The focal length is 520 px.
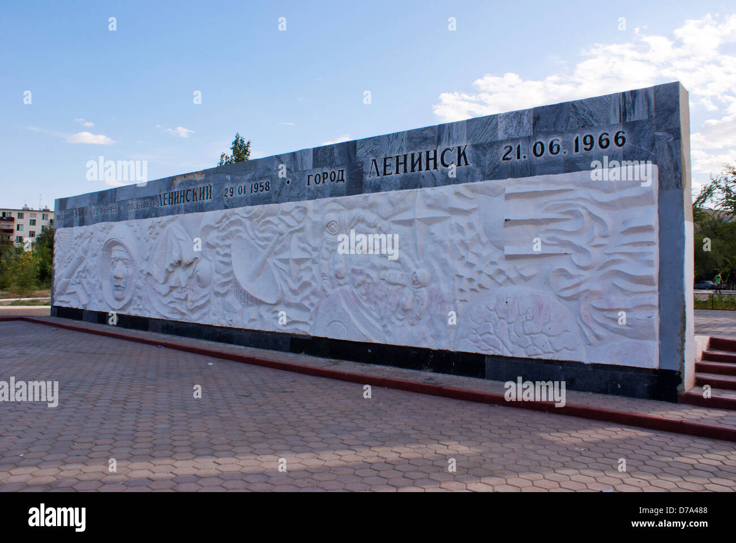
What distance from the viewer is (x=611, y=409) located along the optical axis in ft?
17.1

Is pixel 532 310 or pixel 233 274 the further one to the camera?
pixel 233 274

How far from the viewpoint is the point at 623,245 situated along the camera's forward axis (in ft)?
18.8

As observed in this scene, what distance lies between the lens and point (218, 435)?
4.49m

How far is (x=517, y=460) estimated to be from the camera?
3.98m

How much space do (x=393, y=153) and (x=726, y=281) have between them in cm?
3036

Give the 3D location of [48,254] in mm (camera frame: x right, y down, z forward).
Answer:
(-21862, -1181, 35438)

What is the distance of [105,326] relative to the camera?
42.2 feet

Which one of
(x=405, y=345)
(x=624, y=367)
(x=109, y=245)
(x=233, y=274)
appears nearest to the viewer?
(x=624, y=367)

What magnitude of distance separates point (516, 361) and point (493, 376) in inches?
14.7

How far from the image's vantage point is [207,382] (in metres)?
6.89

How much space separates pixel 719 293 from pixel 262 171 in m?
16.2

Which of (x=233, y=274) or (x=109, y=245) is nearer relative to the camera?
(x=233, y=274)

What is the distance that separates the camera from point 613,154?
5.91 meters

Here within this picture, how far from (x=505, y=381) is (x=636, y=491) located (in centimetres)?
316

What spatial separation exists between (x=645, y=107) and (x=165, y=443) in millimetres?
5930

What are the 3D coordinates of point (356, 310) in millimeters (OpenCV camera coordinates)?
(-171, 608, 8008)

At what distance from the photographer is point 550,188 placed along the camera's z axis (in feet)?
20.4

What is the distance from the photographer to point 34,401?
5.59 meters

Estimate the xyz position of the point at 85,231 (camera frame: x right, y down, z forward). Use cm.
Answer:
(-754, -108, 1381)

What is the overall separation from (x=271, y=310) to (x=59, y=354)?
3711 millimetres
